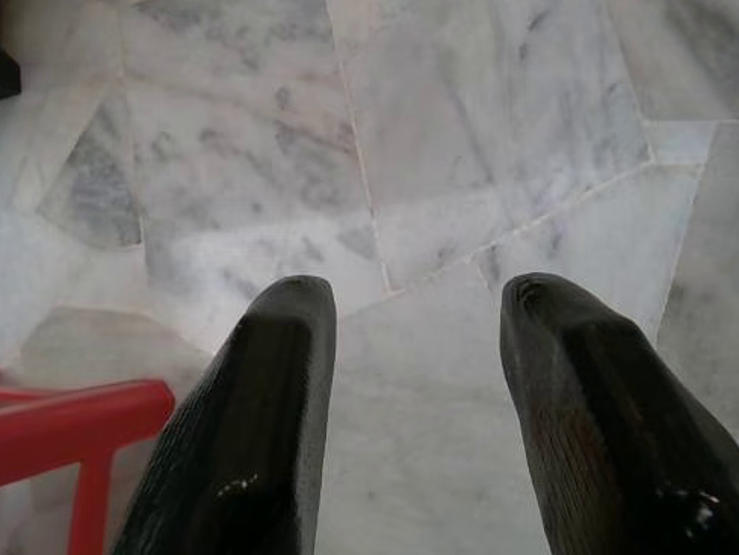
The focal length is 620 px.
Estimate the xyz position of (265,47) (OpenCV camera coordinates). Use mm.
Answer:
(-142, -312, 815)

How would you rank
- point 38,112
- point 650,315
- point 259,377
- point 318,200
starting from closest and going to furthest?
point 259,377
point 650,315
point 318,200
point 38,112

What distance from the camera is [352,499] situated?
0.701 metres

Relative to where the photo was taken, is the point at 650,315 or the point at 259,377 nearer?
the point at 259,377

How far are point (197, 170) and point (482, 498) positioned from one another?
21.41 inches

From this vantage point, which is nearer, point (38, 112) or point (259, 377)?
point (259, 377)

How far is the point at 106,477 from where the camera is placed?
700mm

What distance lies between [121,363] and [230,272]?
19.4 centimetres

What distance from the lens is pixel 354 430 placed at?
70.9 cm

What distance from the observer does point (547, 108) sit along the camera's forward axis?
69.8 cm

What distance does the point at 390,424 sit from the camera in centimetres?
69.9

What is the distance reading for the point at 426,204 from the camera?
2.364ft

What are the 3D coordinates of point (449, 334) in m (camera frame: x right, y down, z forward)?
(0.090, 0.065, 0.694)

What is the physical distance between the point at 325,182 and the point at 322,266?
4.23 inches

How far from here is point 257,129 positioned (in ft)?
2.622

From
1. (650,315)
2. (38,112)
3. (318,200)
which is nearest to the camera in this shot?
(650,315)

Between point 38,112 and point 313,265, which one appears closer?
point 313,265

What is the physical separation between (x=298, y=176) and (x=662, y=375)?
73.0 cm

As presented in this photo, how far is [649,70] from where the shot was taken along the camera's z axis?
0.674m

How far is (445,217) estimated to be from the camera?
2.337 feet

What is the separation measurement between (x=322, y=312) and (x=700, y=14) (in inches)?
29.74

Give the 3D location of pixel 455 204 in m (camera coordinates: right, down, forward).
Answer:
(0.100, -0.085, 0.711)

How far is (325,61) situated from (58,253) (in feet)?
1.529
